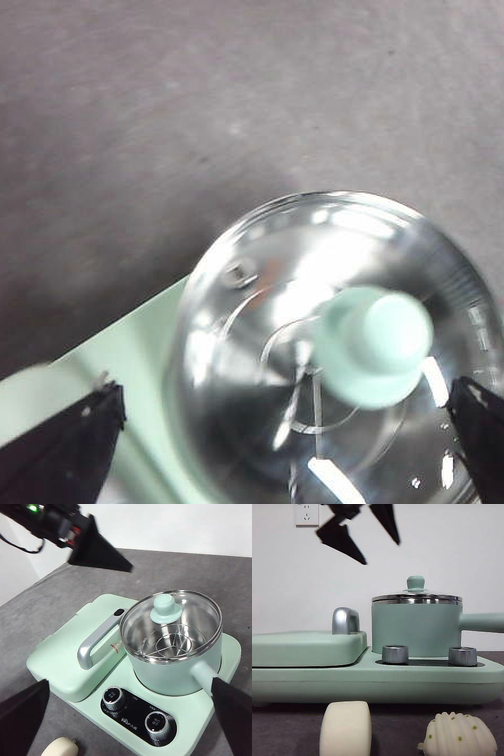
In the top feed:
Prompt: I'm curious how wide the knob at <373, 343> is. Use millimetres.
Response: Something like 45 mm.

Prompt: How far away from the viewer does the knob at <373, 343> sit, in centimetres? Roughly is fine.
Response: Approximately 19 cm.

